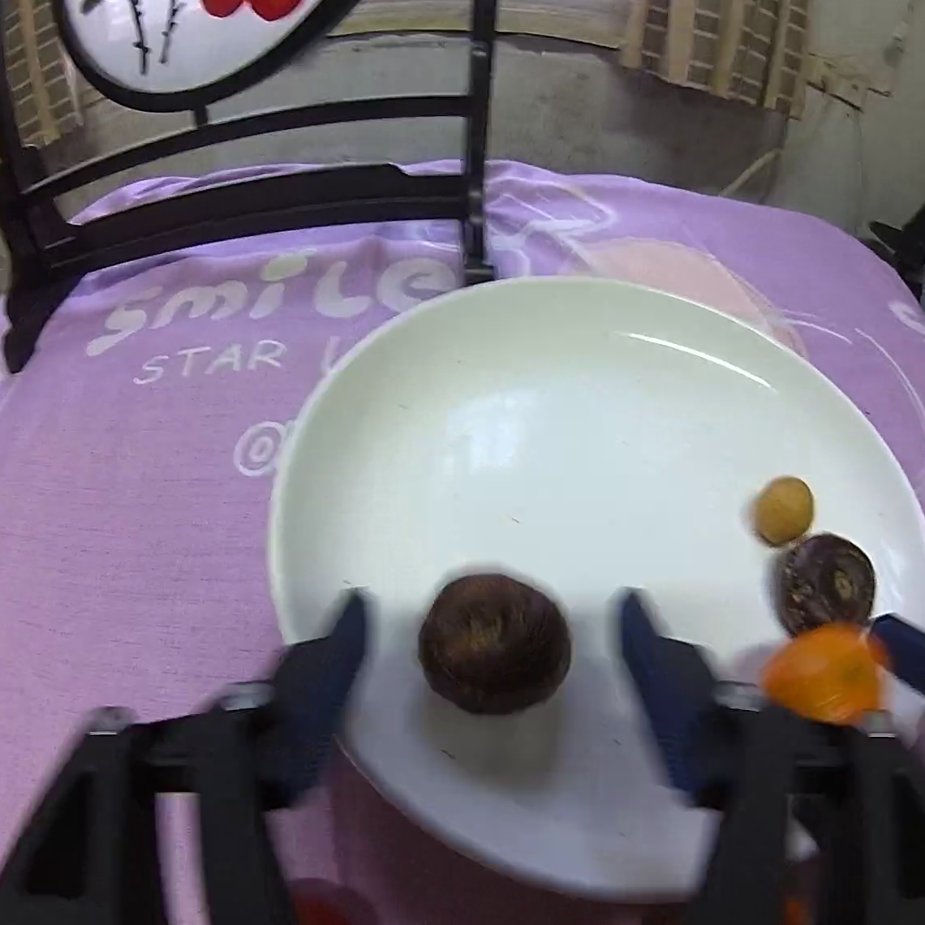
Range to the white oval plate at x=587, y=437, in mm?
207 millimetres
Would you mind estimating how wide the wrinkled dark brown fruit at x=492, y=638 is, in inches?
1.6 inches
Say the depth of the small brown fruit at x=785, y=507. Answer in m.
0.164 metres
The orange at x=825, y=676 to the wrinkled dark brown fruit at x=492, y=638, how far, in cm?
8.9 centimetres
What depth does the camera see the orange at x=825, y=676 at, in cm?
9.6 centimetres
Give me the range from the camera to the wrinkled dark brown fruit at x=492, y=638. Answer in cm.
12.7 centimetres
